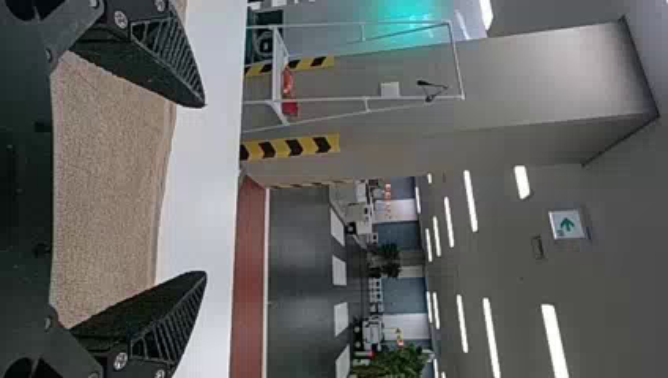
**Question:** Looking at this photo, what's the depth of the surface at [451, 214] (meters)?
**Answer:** 8.38 m.

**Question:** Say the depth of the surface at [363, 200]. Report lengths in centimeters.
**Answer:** 878 cm.

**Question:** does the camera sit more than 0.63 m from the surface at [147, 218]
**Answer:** No.

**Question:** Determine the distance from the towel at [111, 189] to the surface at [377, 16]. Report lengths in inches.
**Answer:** 104 in.

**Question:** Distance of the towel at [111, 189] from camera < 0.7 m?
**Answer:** Yes.

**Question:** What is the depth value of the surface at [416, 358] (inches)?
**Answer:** 342 in.

